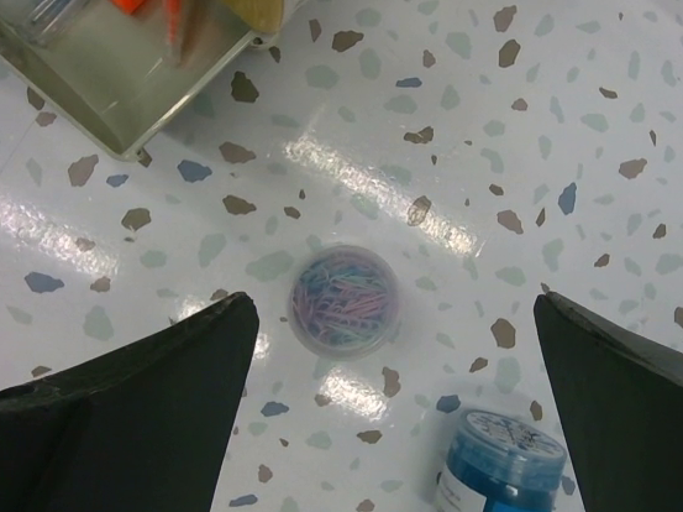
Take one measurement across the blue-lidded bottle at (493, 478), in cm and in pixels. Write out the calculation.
True size ≈ 6.1 cm
Edges: (446, 466), (555, 496)
Apparent size = √((555 − 446)² + (496 − 466)²) = 113 px
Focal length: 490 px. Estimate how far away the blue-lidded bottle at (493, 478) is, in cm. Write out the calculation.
Distance = focal length × true size / apparent size = 490 × 6.1 / 113 = 26.5 cm
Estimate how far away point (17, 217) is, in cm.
26.6
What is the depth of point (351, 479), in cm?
30.2
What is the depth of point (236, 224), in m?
0.287
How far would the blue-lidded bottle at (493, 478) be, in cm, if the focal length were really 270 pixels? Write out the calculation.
Distance = focal length × true size / apparent size = 270 × 6.1 / 113 = 14.6 cm
